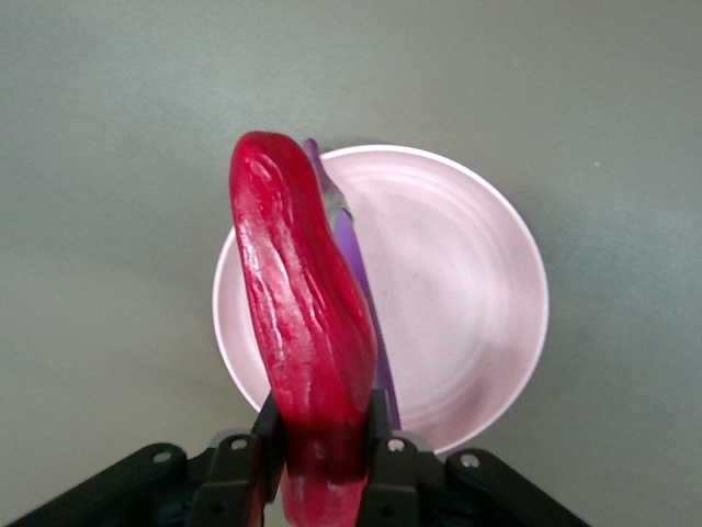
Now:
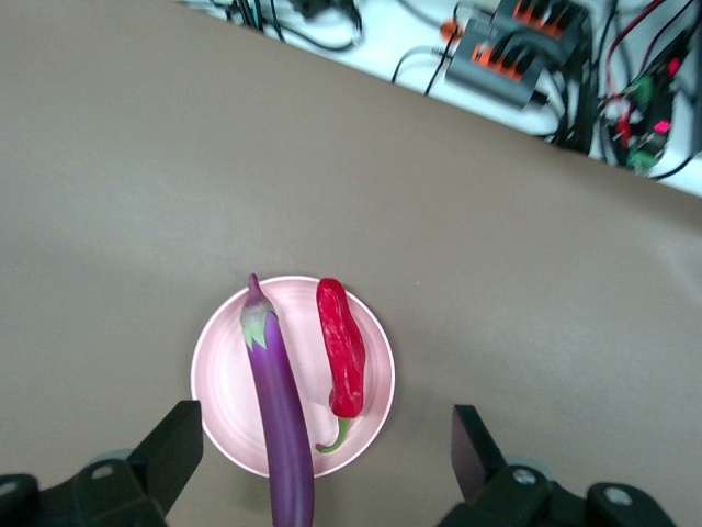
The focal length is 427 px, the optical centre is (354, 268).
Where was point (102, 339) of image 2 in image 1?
[81, 247]
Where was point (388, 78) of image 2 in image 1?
out of view
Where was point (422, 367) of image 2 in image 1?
[587, 303]
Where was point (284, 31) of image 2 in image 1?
out of view
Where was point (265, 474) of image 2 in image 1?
hidden
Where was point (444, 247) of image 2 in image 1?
[661, 92]
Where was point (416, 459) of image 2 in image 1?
[557, 434]
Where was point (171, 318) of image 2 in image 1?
[181, 216]
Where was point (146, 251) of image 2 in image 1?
[128, 102]
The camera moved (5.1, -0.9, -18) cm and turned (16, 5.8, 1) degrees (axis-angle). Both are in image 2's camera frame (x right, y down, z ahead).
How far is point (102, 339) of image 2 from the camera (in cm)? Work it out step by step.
Same point in image 1: (81, 247)
Lens distortion: small
Corrected for the turn = (81, 247) rotated by (-16, -5.8, -1) degrees = (7, 377)
Parallax in x = 7 - 102 = -95 px
Pixels from centre = 7 - 354 = -347 px
Depth = (focal length · move right - pixels from centre · move ahead) / parallax = (427 · 5.1 - (-347) · (-18)) / (-95) = (2177.7 - 6246) / (-95) = -4068.3 / (-95) = 42.8 cm
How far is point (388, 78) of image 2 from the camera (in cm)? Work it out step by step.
Same point in image 1: out of view, so can't triangulate
Depth by eye ≈ 46.2 cm
